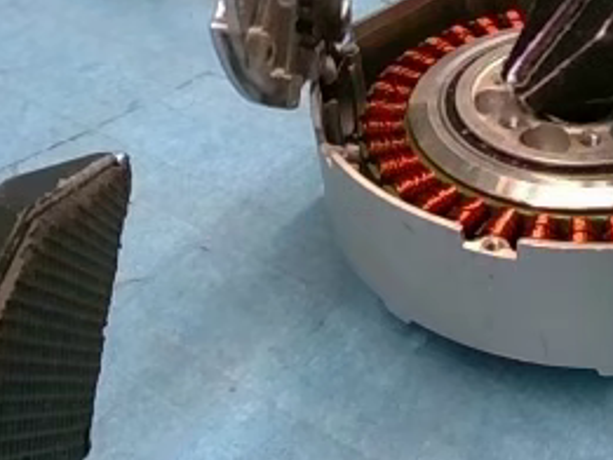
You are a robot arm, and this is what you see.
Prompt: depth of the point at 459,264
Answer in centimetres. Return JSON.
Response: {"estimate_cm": 13}

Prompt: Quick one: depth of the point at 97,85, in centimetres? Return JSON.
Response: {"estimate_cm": 24}

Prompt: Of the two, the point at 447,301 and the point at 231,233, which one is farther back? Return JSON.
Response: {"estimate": "point at 231,233"}

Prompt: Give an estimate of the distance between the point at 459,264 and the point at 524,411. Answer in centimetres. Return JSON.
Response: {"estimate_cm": 3}

